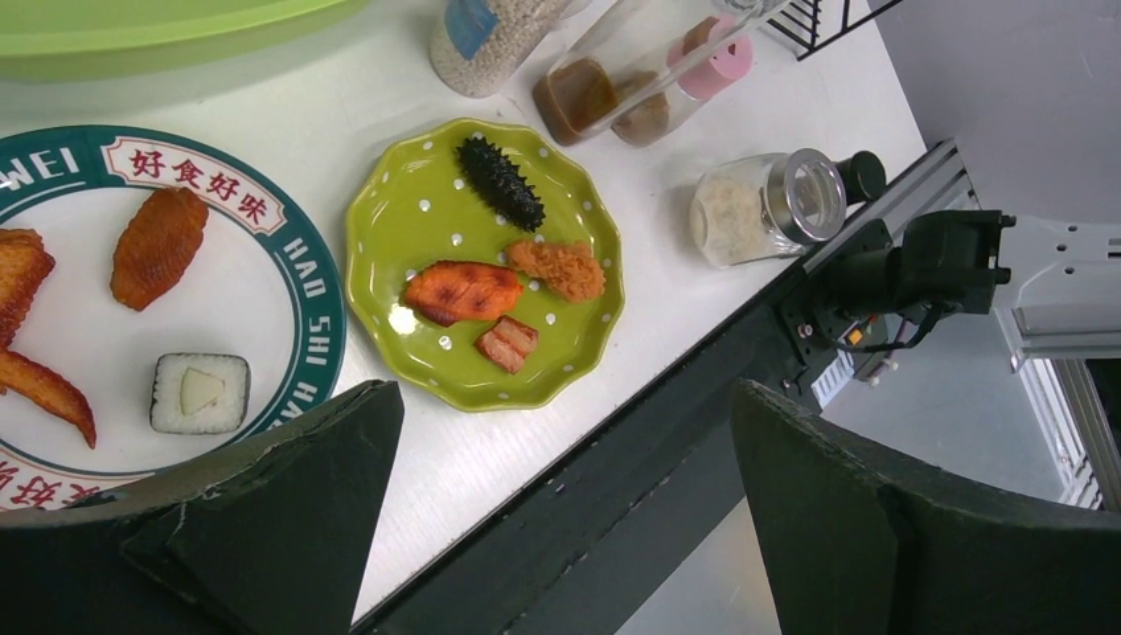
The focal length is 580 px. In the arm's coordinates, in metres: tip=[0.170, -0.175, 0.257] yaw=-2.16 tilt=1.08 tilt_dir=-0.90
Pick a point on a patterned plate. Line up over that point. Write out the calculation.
Patterned plate: pixel (265, 331)
Spot straight below the gripper: (377, 393)
Error right in the image ≈ -0.065 m
Error up in the image ≈ 0.035 m
Image right, in the arm's axes = (cos(yaw), sin(yaw)) = (cos(-2.16), sin(-2.16)) = (-0.556, -0.831)
Image up, in the arm's axes = (-sin(yaw), cos(yaw)) = (0.831, -0.556)
Move = error right × image right + error up × image up = -0.065 × (-0.556, -0.831) + 0.035 × (0.831, -0.556) = (0.065, 0.035) m
Goal = tip + move = (0.170, -0.175) + (0.065, 0.035) = (0.235, -0.140) m
Length of the move = √(0.065² + 0.035²) = 0.074 m
Lined up before the move (within 0.02 m)? 0.074 ≥ 0.02, so no
